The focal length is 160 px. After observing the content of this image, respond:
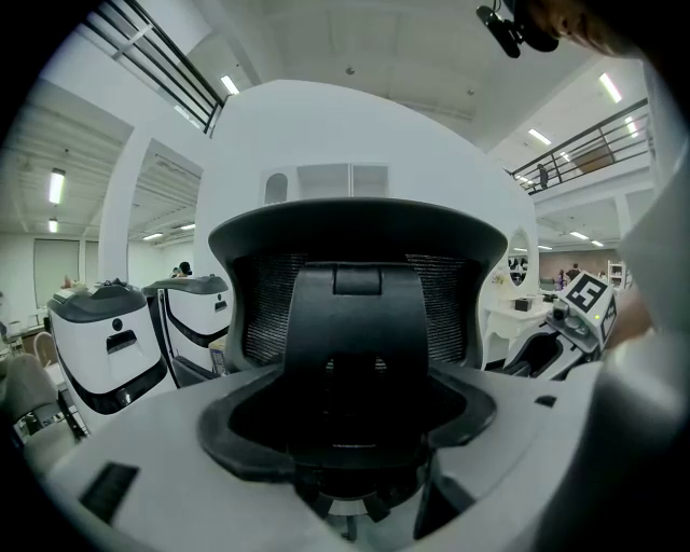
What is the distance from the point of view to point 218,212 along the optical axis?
133.5 centimetres

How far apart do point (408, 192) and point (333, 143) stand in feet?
2.541

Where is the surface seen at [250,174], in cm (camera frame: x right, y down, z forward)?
(-90.8, -96.0, 125.0)

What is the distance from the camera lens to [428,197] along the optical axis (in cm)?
123.7

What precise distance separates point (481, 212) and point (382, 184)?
3.367ft

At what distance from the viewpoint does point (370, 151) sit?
1.196 metres

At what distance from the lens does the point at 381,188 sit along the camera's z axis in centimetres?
119.4

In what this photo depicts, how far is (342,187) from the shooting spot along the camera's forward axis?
1.226 m

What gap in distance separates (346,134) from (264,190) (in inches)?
34.66

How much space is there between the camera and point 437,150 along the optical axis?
1.217 meters

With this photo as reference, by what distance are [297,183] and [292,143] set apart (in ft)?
1.596

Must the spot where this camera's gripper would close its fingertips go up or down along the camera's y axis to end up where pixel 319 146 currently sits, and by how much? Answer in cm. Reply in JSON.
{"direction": "up", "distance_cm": 118.9}

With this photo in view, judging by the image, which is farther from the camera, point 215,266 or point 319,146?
point 215,266

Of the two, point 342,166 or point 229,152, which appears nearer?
point 342,166

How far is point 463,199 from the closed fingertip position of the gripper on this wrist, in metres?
1.729

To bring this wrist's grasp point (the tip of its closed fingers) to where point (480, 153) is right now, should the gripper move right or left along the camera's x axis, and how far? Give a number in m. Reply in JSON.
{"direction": "right", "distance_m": 1.458}

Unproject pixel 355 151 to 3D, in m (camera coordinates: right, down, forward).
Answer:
(0.068, -1.069, 1.193)

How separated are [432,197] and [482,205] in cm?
57.7

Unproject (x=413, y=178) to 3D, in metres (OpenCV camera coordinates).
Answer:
(0.570, -0.843, 1.224)

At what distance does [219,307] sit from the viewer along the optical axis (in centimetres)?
107.9

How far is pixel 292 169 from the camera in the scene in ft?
3.559

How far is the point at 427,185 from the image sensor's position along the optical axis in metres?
1.230

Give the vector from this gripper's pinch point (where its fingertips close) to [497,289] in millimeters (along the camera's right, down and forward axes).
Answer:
(1472, 80, 1153)

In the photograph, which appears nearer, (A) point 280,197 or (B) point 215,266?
(A) point 280,197

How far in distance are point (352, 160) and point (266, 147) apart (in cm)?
83.7
